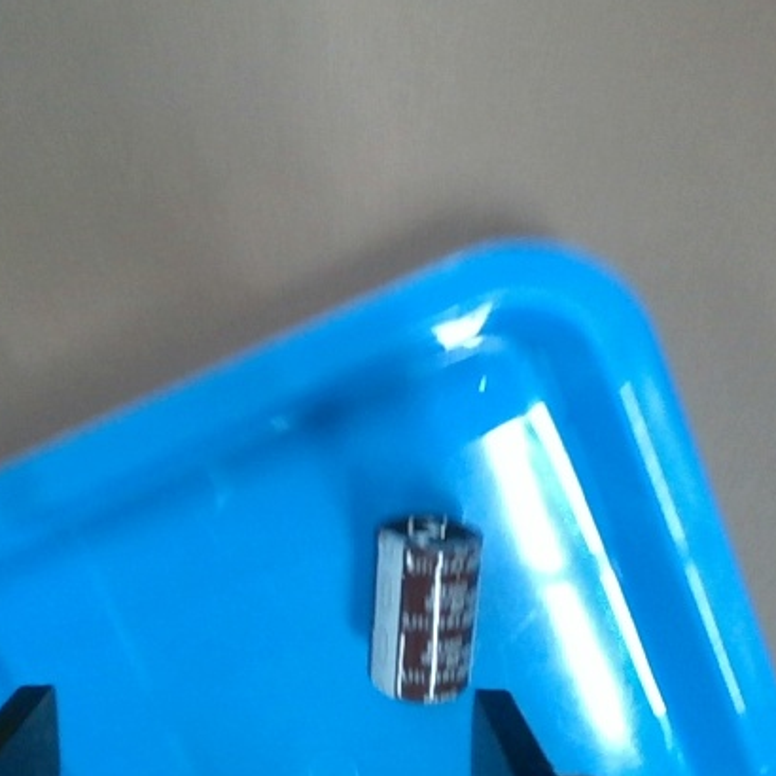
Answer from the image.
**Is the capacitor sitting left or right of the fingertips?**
right

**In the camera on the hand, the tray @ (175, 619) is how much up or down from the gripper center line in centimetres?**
up 0.4

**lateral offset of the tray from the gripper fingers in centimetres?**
left 3.2

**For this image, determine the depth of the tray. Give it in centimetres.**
23.0

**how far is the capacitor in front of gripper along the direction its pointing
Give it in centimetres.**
3.3

